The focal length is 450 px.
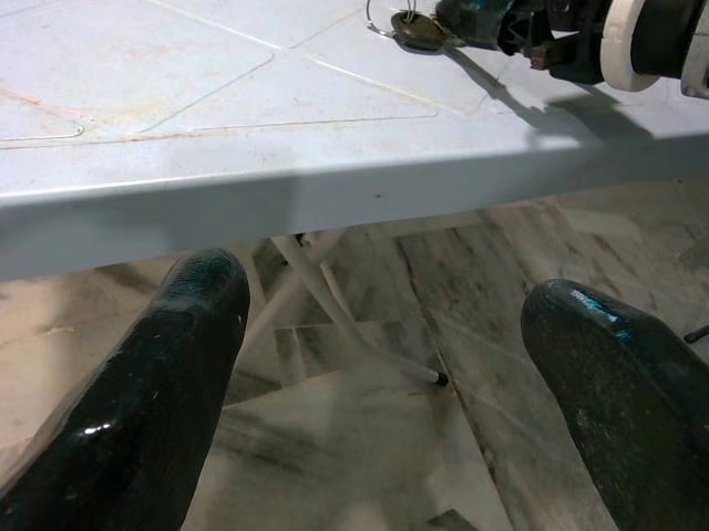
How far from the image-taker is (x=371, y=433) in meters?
0.85

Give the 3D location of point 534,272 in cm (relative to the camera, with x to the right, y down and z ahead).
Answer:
(47.0, 1.7, 118.5)

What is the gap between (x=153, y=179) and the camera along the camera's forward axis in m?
0.17

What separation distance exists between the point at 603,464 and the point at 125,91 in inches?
9.01

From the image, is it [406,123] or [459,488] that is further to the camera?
[459,488]

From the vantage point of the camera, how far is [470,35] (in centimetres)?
28.1

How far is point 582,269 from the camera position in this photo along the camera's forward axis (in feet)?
4.08

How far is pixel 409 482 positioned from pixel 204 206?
0.79 m

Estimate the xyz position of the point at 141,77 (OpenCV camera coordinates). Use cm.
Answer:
(-10.3, -9.1, 21.7)

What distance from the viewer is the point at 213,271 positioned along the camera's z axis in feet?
0.30

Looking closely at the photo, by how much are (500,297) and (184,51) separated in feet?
3.24

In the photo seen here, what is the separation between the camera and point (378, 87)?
0.25m

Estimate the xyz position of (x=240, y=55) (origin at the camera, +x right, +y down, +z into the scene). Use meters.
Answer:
(-0.063, -0.115, 0.246)

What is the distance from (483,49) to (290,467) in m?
0.76

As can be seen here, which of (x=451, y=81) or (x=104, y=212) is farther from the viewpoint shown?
(x=451, y=81)

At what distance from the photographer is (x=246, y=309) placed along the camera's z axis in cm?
9.9

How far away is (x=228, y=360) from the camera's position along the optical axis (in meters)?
0.09

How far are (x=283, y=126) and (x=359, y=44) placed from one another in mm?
106

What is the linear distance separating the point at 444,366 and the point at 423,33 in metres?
0.78

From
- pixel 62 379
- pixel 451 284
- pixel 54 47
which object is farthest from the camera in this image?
pixel 451 284

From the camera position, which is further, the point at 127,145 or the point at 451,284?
the point at 451,284

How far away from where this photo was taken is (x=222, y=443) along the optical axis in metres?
0.82

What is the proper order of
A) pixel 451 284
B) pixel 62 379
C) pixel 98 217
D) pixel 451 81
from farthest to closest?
pixel 451 284
pixel 62 379
pixel 451 81
pixel 98 217
